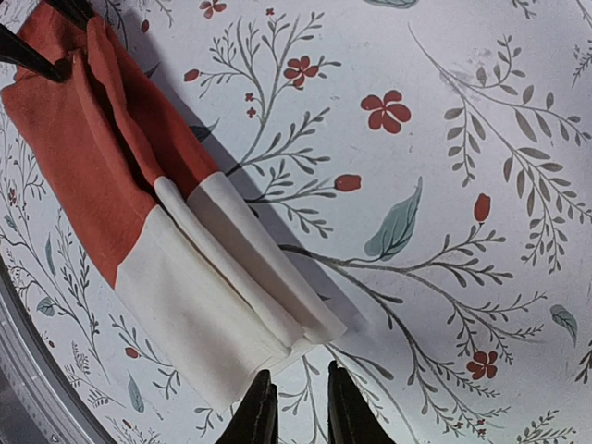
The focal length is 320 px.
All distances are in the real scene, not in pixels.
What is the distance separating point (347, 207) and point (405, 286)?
0.036m

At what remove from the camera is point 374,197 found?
10.8 centimetres

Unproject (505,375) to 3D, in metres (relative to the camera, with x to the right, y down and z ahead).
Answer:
(0.084, 0.063, 0.098)

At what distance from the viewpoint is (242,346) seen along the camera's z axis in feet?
0.390

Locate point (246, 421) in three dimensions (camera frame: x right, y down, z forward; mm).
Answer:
(-12, 48, 64)

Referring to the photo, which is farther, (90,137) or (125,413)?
(125,413)

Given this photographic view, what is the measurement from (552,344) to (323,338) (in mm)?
96

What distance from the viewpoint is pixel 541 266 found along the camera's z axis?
0.303ft

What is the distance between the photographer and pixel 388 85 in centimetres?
10.3

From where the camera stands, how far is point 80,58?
0.123 meters

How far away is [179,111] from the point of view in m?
0.127

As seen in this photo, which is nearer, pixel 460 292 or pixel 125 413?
pixel 460 292

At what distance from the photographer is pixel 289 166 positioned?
11.6 cm

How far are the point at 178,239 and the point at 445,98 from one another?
4.29 inches

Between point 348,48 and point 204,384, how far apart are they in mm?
145

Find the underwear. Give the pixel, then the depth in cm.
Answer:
[203, 305], 11.6 cm

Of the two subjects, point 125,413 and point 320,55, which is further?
point 125,413

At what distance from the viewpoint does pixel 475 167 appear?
0.097 meters
